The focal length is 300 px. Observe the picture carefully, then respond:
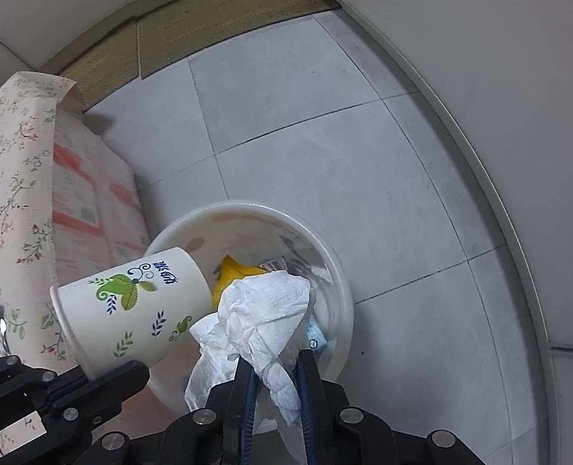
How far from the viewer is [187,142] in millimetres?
486

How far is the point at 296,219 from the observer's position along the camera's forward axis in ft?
0.736

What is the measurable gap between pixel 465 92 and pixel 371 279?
270 mm

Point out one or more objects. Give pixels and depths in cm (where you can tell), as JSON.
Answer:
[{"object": "desk", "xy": [16, 173]}, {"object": "white bin", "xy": [338, 291], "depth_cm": 20.5}, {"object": "crumpled tissue", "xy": [266, 315], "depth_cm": 10.0}]

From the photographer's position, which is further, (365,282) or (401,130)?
(401,130)

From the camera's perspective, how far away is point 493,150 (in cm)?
27.7

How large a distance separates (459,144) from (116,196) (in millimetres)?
495

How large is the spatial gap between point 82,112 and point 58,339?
0.656m

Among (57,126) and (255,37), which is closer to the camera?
(57,126)

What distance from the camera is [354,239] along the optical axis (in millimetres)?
396

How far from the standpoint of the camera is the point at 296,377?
0.325 feet

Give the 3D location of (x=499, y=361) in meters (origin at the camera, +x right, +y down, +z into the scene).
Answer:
(0.303, 0.164, 0.315)

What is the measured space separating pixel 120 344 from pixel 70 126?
0.333 metres

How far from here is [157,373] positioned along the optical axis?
0.699 ft

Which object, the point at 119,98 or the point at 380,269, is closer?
the point at 380,269

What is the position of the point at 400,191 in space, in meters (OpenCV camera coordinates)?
(0.162, -0.063, 0.407)

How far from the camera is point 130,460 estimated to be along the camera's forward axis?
0.052 meters

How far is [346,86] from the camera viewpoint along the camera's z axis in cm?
47.5
